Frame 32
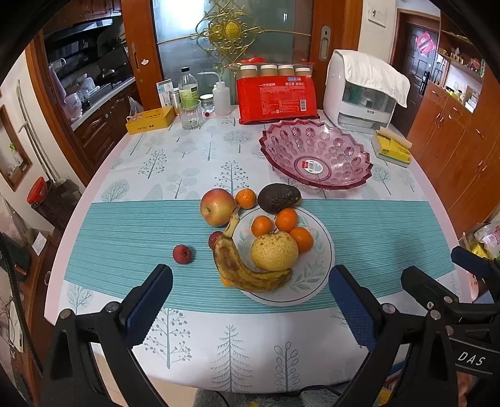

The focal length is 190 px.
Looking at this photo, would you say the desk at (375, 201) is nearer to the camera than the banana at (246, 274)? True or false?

False

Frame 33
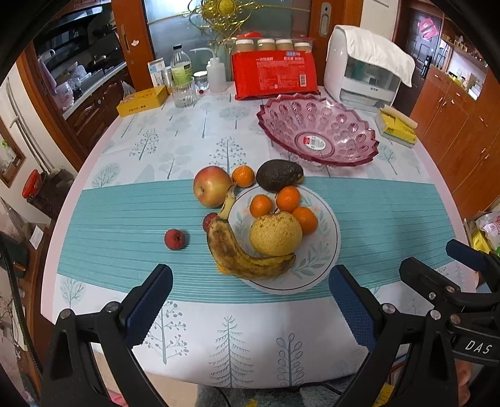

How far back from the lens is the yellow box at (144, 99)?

In this image, the depth of the yellow box at (144, 99) is roughly 0.531 metres.

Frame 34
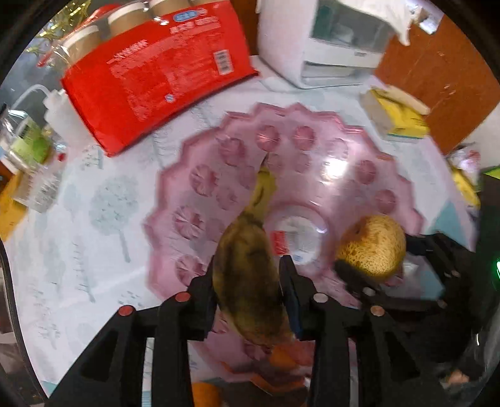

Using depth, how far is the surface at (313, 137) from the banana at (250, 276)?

A string stretched from the surface at (313, 137) to the banana at (250, 276) would measure 0.184 metres.

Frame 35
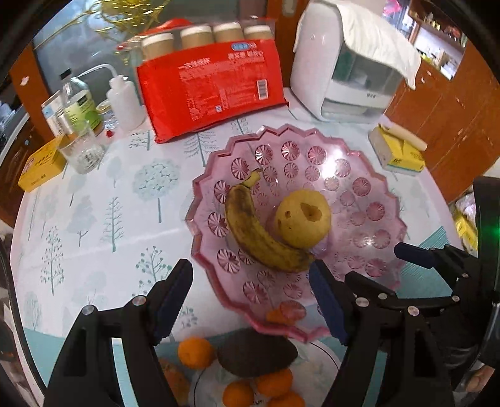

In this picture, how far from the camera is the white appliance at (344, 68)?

Measured from the camera, the white appliance at (344, 68) is 0.271 metres away.

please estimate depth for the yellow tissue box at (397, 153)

The estimated depth of the yellow tissue box at (397, 153) from the camera is 0.311 metres.

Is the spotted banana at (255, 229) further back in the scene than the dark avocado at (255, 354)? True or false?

True

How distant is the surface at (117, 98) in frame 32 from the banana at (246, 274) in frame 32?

The surface at (117, 98) in frame 32 lies at a distance from the banana at (246, 274) in frame 32 of about 1.921 metres.

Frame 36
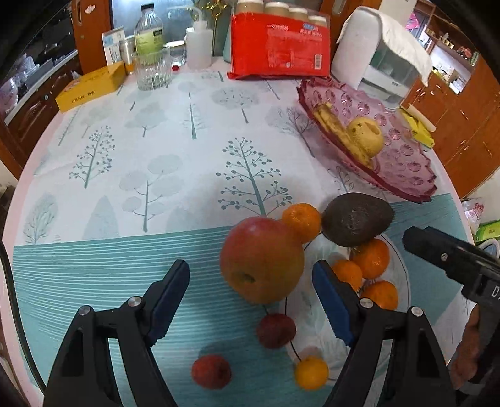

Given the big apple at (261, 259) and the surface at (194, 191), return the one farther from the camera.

Between the big apple at (261, 259) and the surface at (194, 191), the object deeper in the scene is the surface at (194, 191).

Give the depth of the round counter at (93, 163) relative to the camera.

From where the picture was taken, the round counter at (93, 163) is about 0.207 metres away.

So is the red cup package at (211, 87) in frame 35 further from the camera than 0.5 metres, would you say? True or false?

False

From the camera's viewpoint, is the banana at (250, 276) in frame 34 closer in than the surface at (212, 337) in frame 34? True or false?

True

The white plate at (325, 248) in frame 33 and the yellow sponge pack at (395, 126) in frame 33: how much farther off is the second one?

The range offset of the yellow sponge pack at (395, 126) in frame 33 beyond the white plate at (325, 248) in frame 33 is 0.134 metres.

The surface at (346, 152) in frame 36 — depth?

From the look of it, the surface at (346, 152) in frame 36 is 0.177 metres from the camera.

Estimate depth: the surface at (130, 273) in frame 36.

Seen from the camera, the surface at (130, 273) in frame 36 lies at a depth of 0.154 metres.

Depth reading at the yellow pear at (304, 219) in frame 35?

Measured from the camera, the yellow pear at (304, 219) in frame 35 is 0.204 metres away.

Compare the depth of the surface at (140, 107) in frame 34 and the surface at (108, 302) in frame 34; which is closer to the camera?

The nearer to the camera, of the surface at (140, 107) in frame 34 and the surface at (108, 302) in frame 34, is the surface at (108, 302) in frame 34.

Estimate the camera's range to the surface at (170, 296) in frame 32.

Seen from the camera, the surface at (170, 296) in frame 32 lies at a depth of 0.279 metres.

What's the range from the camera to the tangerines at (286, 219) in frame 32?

The camera sees the tangerines at (286, 219) in frame 32 at a depth of 0.331 metres.

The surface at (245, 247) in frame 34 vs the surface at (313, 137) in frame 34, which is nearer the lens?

Weighing the surface at (245, 247) in frame 34 against the surface at (313, 137) in frame 34 for camera distance, the nearer is the surface at (245, 247) in frame 34.

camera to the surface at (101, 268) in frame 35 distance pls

Looking through the camera, the surface at (101, 268) in frame 35 is about 0.206 metres away.

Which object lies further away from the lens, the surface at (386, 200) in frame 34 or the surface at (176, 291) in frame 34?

Depth comparison of the surface at (386, 200) in frame 34 and the surface at (176, 291) in frame 34: the farther is the surface at (386, 200) in frame 34.

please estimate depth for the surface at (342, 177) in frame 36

The camera's distance to the surface at (342, 177) in frame 36 comes out to 0.256 metres.

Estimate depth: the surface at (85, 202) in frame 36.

The camera sees the surface at (85, 202) in frame 36 at a depth of 0.179 metres.

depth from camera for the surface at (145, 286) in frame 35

The depth of the surface at (145, 286) in frame 35 is 0.205 metres.

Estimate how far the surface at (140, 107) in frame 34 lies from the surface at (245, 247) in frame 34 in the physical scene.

Measured in 3D, the distance from the surface at (245, 247) in frame 34 to the surface at (140, 107) in frame 34 is 0.237 metres.

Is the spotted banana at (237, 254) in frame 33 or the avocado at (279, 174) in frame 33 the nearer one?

Looking at the spotted banana at (237, 254) in frame 33 and the avocado at (279, 174) in frame 33, what sits nearer the lens is the spotted banana.

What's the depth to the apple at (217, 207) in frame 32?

Seen from the camera, the apple at (217, 207) in frame 32 lies at a depth of 0.329 metres.

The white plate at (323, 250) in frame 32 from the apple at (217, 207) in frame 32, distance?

Measured in 3D, the distance from the white plate at (323, 250) in frame 32 to the apple at (217, 207) in frame 32 is 0.209 metres.

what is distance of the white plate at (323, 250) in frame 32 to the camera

The image puts the white plate at (323, 250) in frame 32 at a depth of 0.331 metres.

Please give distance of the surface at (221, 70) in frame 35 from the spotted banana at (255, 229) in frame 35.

The real-world distance between the surface at (221, 70) in frame 35 and the spotted banana at (255, 229) in frame 35 is approximately 0.272 metres.

